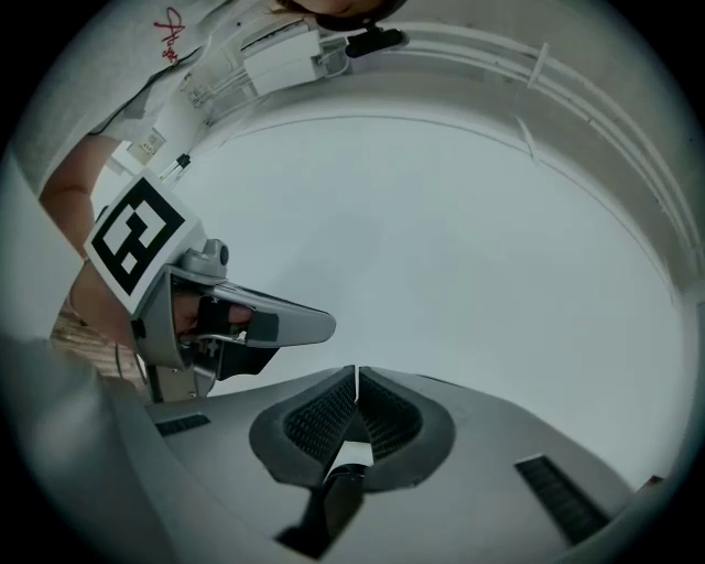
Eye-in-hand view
(1) Pixel 234,198 — depth?
Solution: 659 mm
(2) What is the distance between the camera and pixel 292,207?
Solution: 557 mm
(3) From pixel 234,198, how far is pixel 271,242?
Solution: 427 mm
(4) Looking at this photo, is pixel 360,286 or pixel 271,242 farther from where the picture was taken?
Solution: Pixel 271,242
(5) For pixel 462,313 and pixel 463,156, which is farther from the camera?
Solution: Pixel 463,156
